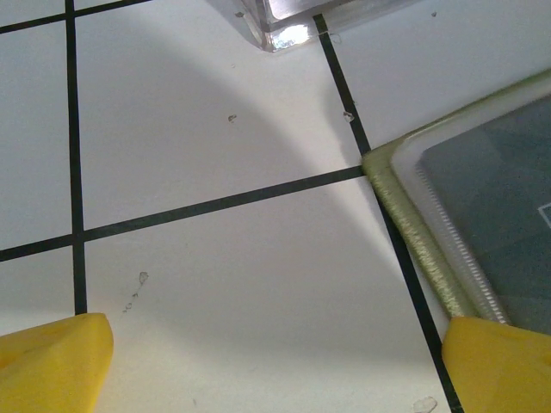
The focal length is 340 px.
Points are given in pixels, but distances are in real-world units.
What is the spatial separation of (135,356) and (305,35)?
126mm

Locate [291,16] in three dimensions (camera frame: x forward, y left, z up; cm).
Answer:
(12.3, -0.6, 7.0)

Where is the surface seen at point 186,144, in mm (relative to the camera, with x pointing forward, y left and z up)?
(120, 31, 22)

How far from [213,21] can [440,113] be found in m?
0.095

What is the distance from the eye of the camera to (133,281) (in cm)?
10.5

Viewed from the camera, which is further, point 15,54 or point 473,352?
point 15,54

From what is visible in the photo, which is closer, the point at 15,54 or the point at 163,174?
the point at 163,174

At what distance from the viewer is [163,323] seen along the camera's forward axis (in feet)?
0.331

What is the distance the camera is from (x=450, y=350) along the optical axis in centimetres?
9.3

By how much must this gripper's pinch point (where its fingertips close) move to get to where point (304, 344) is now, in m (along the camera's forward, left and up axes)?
(0.003, -0.007, -0.005)

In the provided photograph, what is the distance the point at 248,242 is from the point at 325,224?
25mm

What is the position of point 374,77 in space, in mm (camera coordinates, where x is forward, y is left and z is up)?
(124, -37, 48)

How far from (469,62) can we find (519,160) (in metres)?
0.045

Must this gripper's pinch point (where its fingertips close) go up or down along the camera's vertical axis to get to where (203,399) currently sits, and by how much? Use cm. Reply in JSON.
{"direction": "down", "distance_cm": 1.9}

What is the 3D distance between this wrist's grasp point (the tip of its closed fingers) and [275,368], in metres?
0.011

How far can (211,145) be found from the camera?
119 millimetres

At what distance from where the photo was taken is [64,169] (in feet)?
0.393

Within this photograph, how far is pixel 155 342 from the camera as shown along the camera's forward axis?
0.099 m

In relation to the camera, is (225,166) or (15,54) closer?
(225,166)

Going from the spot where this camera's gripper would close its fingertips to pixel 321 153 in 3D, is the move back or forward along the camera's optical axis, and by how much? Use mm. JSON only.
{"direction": "forward", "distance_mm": 22}

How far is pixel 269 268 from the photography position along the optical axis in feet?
0.342

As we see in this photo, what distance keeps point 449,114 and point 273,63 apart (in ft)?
0.217

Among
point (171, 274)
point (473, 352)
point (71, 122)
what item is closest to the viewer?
point (473, 352)

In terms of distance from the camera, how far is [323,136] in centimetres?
11.8

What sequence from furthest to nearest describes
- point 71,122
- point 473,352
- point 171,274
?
point 71,122 → point 171,274 → point 473,352

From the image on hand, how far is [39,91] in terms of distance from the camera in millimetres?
132

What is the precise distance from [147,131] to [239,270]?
0.201 feet
